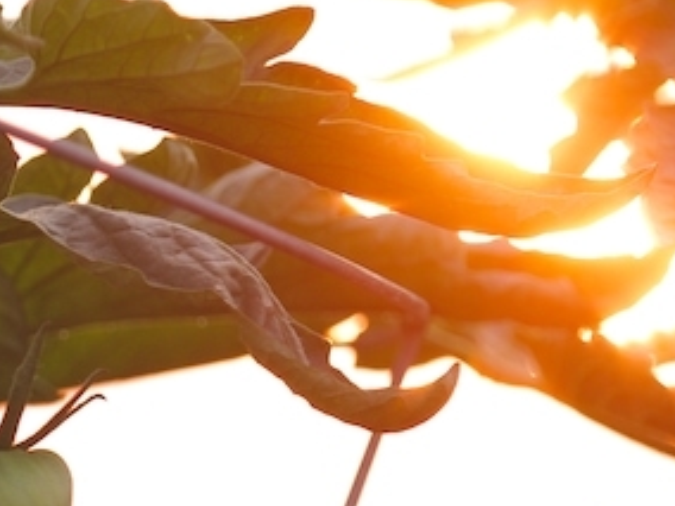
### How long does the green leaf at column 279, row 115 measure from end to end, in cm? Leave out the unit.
14.3

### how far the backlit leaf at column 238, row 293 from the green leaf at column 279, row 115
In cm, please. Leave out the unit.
4.5

